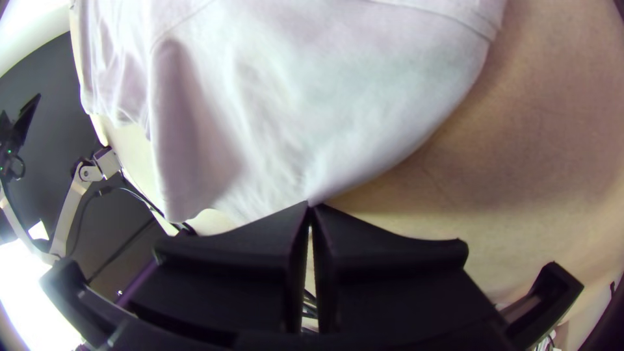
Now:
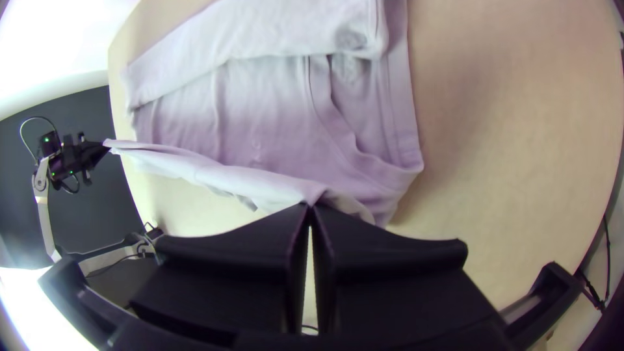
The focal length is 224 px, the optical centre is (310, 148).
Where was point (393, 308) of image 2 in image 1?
on the gripper
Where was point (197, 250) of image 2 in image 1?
on the gripper
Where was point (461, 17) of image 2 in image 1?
out of view
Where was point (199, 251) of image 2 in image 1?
on the gripper
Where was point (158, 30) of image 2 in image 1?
out of view
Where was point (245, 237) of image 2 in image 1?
on the gripper
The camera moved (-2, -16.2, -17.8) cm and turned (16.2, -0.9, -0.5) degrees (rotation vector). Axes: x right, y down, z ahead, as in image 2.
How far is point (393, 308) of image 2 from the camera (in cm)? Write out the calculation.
Same point in image 1: it moves with the camera, so can't triangulate
Depth ≈ 3.0 cm
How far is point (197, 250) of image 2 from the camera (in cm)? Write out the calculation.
Same point in image 1: it moves with the camera, so can't triangulate
Depth ≈ 3.6 cm
